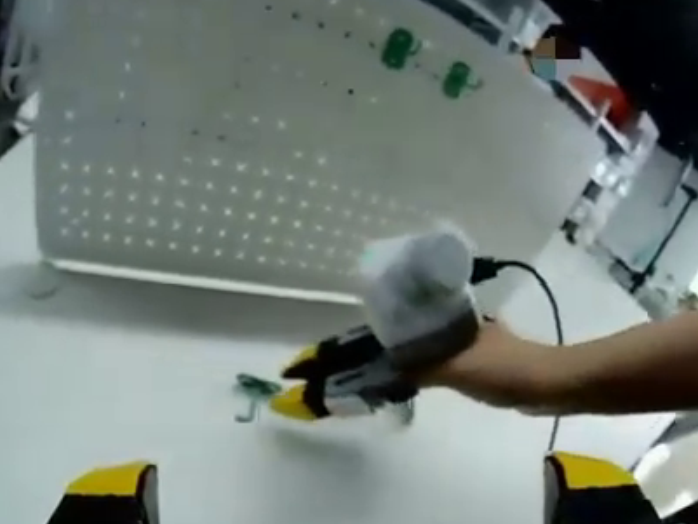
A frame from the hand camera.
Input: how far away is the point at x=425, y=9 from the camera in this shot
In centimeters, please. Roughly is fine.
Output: Around 30 cm
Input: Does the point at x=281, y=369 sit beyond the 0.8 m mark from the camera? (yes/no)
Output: No
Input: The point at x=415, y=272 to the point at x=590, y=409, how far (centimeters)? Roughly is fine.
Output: Around 14 cm
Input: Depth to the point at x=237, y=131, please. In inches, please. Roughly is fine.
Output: Around 13 in
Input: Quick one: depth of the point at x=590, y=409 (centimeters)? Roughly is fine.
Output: Around 18 cm
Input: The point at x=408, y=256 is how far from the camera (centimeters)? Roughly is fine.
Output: Around 20 cm
